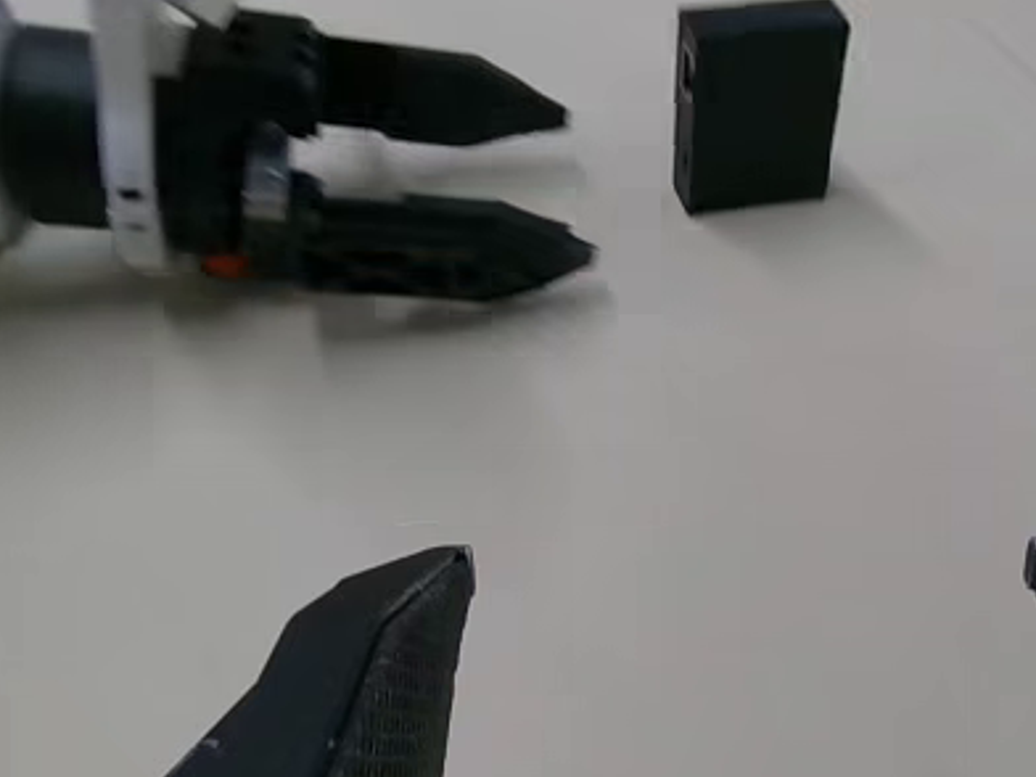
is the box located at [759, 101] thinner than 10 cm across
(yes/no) yes
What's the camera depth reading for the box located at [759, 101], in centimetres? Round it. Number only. 29
